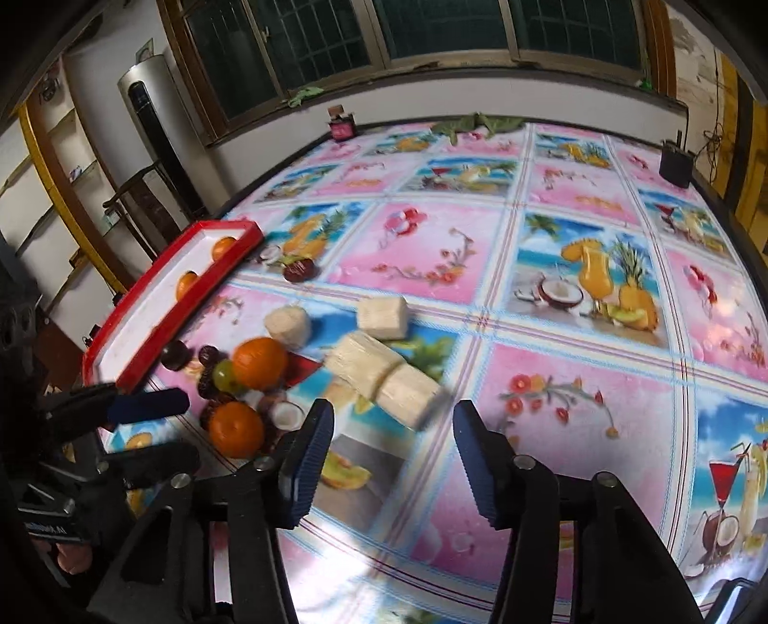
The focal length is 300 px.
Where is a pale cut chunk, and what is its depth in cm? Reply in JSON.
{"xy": [358, 358], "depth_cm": 15.2}
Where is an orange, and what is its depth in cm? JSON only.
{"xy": [259, 360], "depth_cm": 16.6}
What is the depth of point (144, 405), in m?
0.125
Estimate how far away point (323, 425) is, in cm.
10.4
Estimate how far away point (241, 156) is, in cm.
153.2
